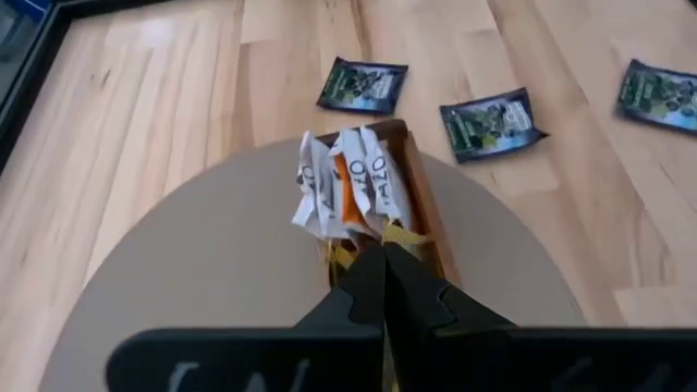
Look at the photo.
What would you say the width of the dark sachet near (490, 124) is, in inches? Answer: The dark sachet near (490, 124) is roughly 2.7 in across.
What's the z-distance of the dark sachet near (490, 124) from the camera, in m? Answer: Seen from the camera, the dark sachet near (490, 124) lies at a depth of 0.296 m.
